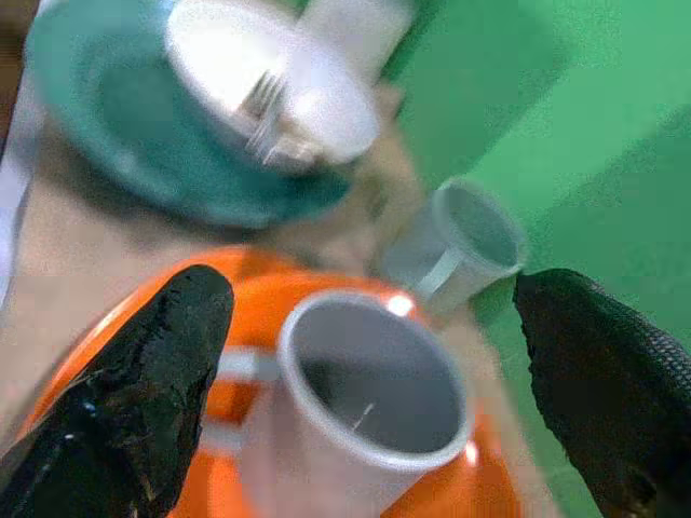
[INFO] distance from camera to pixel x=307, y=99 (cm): 35.1
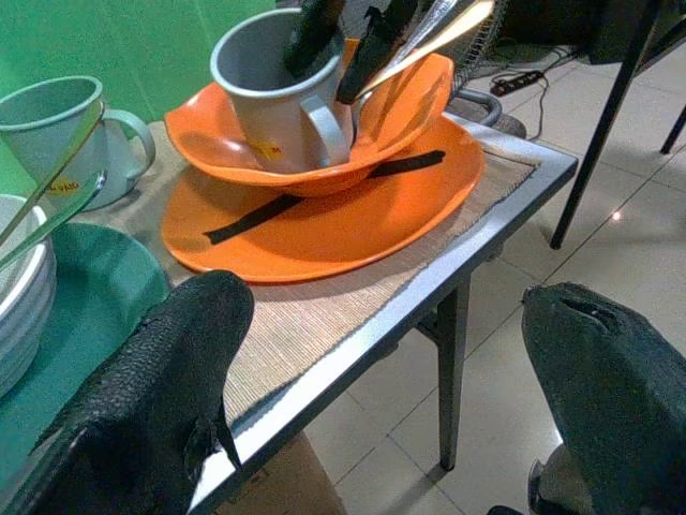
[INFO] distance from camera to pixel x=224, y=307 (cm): 8.7
